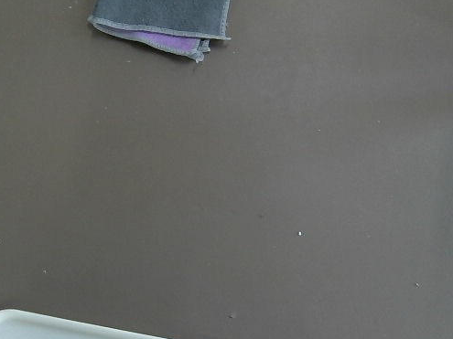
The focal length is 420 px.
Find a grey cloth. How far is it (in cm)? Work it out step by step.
Location: (152, 13)
Edges: (90, 21), (225, 21)
Span in pixels = 225 - 90 = 135 px
Real span ≈ 13.3 cm
Distance = focal length · real span / span in pixels = 420 · 13.3 / 135 = 41.4 cm
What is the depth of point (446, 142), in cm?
40.6
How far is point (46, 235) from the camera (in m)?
0.386
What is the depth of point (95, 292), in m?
0.377
